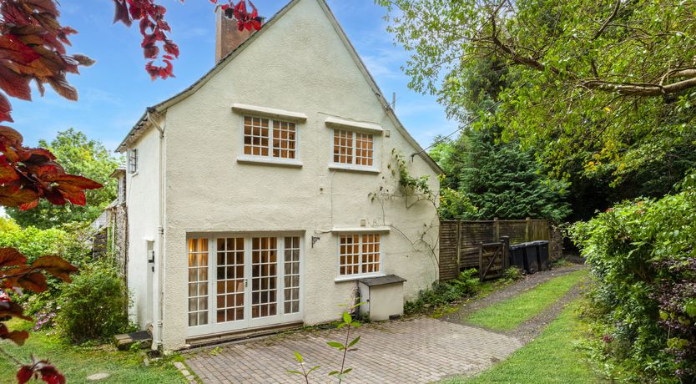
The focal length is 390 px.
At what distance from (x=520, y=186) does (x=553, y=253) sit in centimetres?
363

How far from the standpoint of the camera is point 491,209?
66.5ft

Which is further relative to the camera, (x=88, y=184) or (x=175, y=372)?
(x=175, y=372)

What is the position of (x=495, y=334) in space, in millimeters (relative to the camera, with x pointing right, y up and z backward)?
(3562, -3441, -9344)

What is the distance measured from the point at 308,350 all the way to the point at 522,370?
431cm

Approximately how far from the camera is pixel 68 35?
1.79 metres

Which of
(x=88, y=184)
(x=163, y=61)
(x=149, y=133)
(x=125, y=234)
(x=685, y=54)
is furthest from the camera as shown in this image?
(x=125, y=234)

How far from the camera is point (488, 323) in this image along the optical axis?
10.1 m

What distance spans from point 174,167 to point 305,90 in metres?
3.94

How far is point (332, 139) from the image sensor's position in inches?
431

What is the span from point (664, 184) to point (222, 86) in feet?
64.5

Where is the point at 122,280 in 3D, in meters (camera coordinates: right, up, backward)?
(-5.95, -2.34, -10.18)

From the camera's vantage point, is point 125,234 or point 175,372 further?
point 125,234

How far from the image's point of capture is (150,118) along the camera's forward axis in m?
8.56

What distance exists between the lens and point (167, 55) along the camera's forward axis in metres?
2.39

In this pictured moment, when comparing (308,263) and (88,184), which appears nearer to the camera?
(88,184)

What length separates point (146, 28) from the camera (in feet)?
7.36

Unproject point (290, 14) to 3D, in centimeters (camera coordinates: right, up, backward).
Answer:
(-154, 470, -1023)

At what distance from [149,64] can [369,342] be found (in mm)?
8133

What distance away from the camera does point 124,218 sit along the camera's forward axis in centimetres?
1198

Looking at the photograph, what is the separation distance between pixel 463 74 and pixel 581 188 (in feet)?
51.1

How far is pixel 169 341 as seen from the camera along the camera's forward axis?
331 inches

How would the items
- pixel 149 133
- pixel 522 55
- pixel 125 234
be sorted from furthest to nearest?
pixel 125 234 > pixel 149 133 > pixel 522 55
